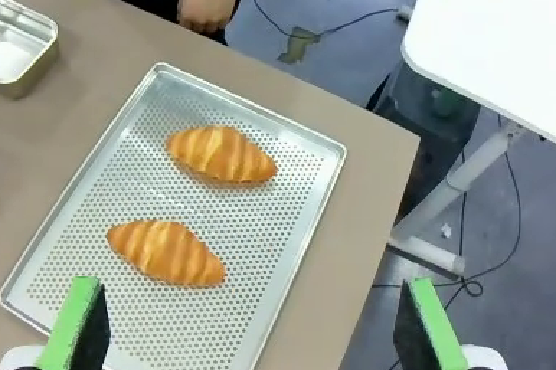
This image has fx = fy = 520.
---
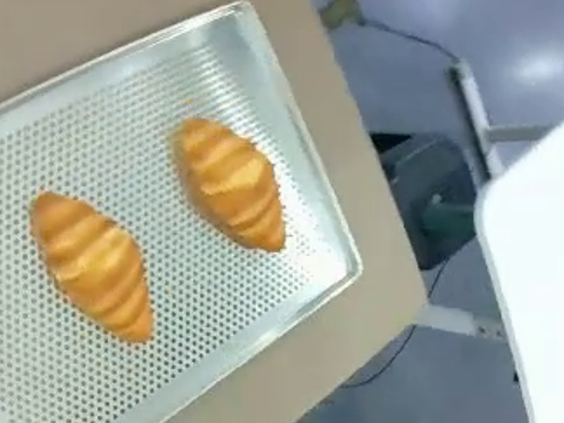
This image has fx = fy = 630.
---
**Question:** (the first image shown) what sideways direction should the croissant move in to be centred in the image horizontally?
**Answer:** right

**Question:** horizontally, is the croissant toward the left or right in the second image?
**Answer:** left

